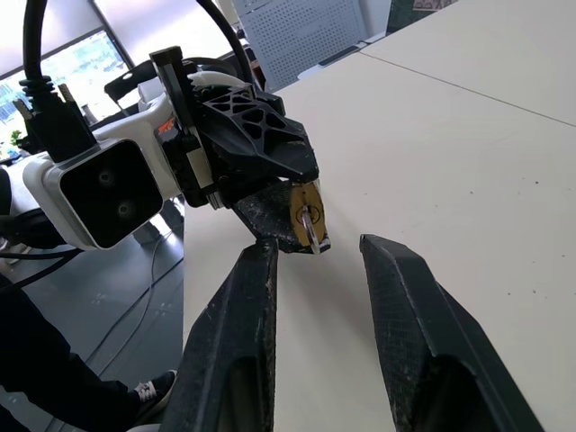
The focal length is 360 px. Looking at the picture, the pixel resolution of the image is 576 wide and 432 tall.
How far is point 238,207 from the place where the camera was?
0.171 metres

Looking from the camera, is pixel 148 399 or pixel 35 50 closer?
pixel 35 50

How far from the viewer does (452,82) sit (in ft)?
1.517

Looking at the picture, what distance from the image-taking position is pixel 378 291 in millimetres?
84

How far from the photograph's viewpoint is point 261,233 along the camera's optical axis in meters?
0.150

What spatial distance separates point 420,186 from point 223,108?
230 mm

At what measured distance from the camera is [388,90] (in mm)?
522

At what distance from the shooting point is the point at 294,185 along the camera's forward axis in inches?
4.63

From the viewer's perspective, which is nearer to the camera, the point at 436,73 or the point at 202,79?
the point at 202,79

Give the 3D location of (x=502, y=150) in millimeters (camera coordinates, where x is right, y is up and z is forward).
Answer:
(201, 60, 321)

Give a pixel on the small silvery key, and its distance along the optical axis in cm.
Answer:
(308,229), 12.4 cm

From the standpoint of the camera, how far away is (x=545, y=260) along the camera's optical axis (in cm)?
22.3

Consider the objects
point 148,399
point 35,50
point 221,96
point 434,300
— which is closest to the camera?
point 434,300

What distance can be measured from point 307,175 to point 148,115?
0.099 metres

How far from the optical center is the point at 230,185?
18.3 centimetres

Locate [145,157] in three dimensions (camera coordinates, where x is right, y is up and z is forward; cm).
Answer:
(-6.8, 2.9, 17.3)

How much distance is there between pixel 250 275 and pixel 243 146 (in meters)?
0.066

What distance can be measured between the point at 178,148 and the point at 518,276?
0.716ft
